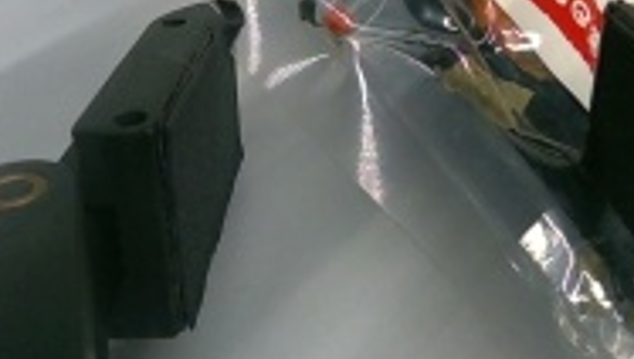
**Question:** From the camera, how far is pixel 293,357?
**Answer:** 4.5 in

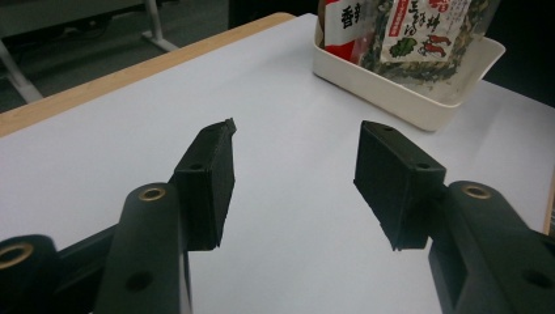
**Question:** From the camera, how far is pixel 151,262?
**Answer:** 2.2 in

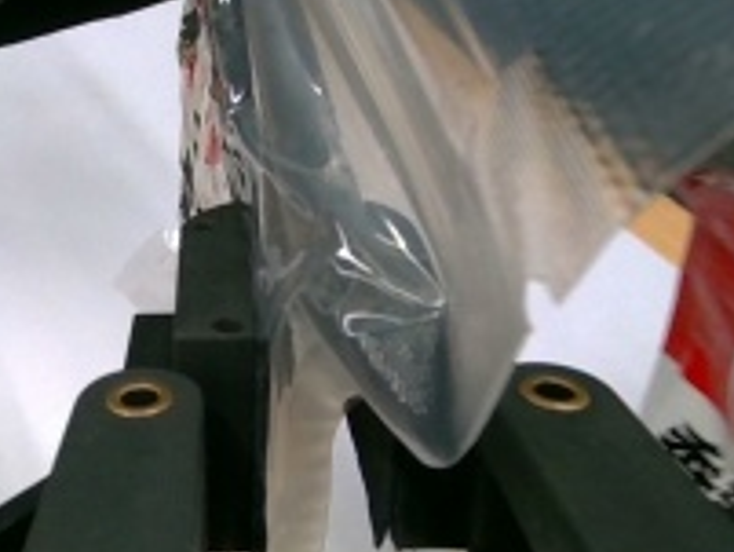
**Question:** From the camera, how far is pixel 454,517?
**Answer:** 3.2 in

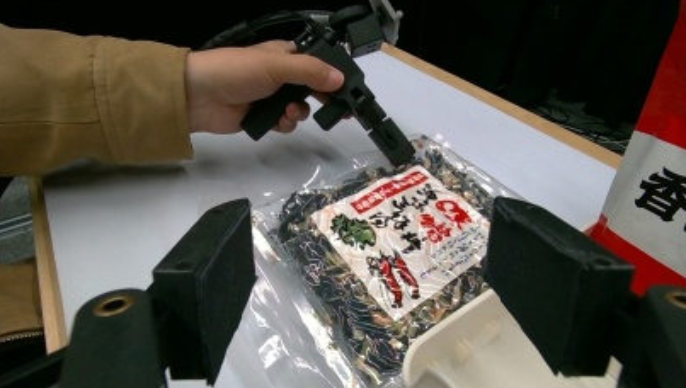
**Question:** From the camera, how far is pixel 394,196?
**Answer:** 12.4 in

